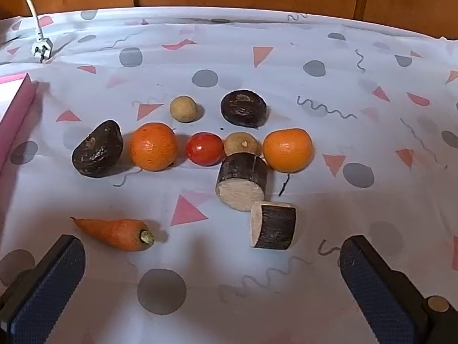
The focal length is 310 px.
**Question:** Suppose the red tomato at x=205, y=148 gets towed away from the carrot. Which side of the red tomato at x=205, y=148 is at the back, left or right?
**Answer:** Left

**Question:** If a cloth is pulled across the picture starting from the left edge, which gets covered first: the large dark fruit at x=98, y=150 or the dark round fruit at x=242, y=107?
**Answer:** The large dark fruit

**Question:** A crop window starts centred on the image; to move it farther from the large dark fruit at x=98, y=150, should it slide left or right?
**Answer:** Right

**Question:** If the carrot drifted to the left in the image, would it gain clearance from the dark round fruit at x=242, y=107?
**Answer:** Yes

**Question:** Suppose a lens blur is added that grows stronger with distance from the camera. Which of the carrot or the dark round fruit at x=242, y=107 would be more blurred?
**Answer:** The dark round fruit

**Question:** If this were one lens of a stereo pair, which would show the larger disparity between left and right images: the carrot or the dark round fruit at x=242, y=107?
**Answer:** The carrot

